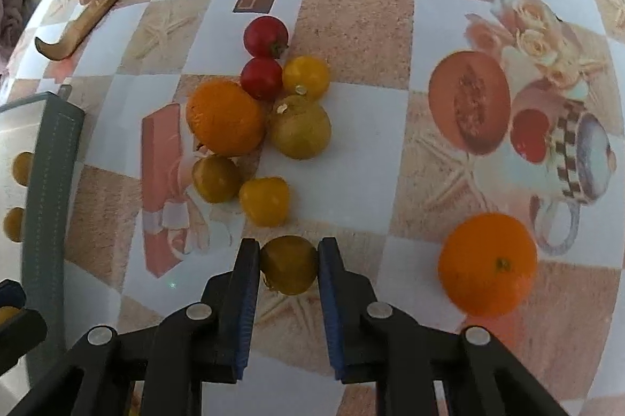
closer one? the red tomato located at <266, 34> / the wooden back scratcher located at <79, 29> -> red tomato
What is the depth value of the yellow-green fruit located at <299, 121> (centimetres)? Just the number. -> 13
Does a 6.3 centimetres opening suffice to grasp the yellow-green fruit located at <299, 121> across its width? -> yes
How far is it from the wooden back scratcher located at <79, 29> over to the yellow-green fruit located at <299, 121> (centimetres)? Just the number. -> 24
